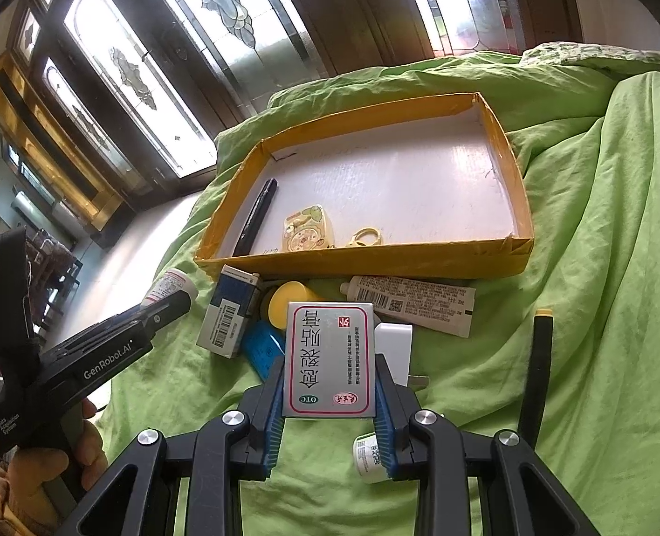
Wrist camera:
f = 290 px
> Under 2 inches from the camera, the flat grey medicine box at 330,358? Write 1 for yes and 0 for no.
0
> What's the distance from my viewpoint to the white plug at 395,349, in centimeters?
16.5 centimeters.
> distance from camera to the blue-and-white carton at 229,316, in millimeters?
231 millimeters.
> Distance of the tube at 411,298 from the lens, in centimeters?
20.5 centimeters.
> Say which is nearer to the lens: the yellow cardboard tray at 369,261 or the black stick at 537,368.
The black stick.
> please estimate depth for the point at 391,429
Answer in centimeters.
7.0 centimeters.
